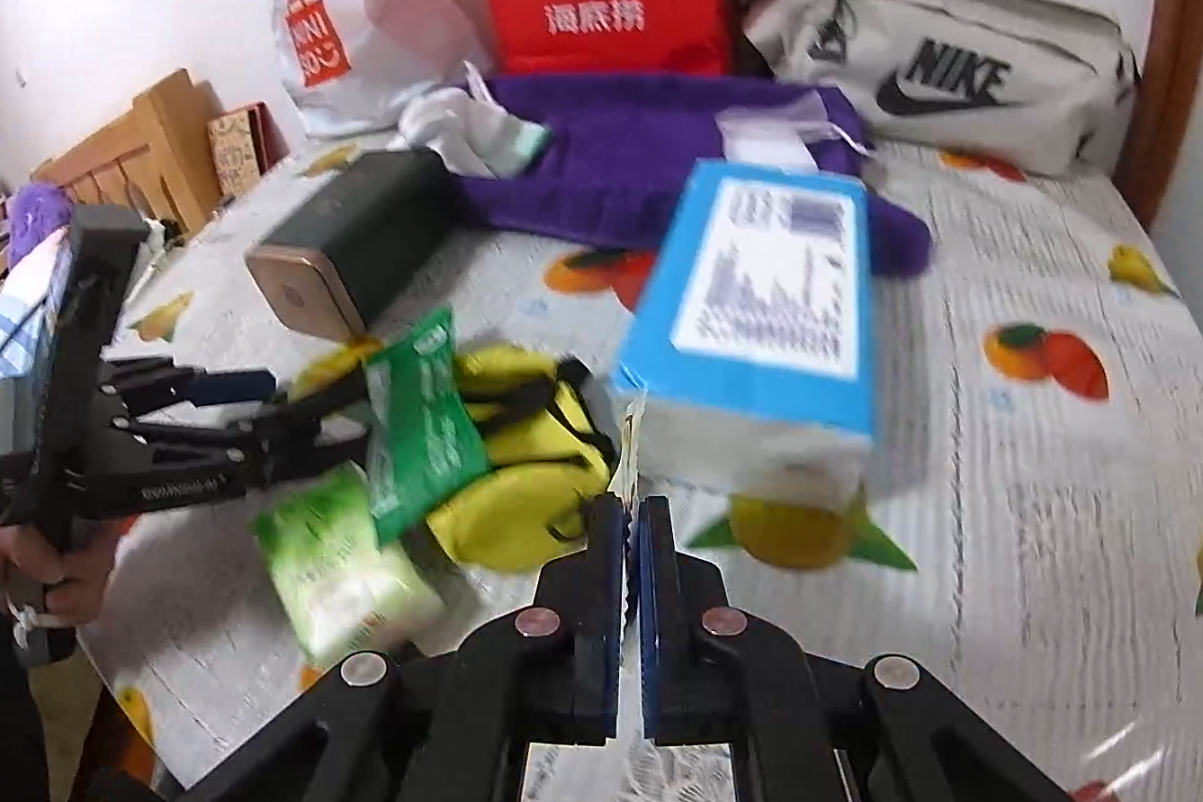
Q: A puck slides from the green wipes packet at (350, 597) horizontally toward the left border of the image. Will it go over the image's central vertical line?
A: No.
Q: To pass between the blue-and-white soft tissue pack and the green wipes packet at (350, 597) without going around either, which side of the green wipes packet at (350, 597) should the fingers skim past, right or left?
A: Right.
